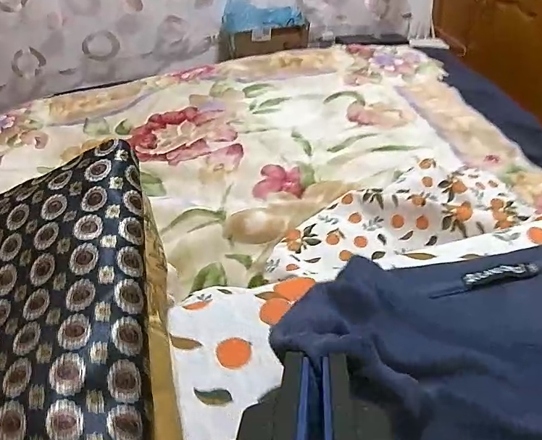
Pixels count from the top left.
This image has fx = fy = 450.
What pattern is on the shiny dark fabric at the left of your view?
Rows of round medallions
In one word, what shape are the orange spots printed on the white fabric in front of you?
Round
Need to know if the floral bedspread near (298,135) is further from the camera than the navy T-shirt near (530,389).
Yep.
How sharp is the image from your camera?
The image is a little soft, with fine details smoothed over.
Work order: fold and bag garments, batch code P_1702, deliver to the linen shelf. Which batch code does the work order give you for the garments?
P_1702
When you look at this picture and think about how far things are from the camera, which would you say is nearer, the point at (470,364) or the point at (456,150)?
The point at (470,364).
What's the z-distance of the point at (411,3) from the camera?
183.1cm.
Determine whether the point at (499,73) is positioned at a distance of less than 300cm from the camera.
Yep.
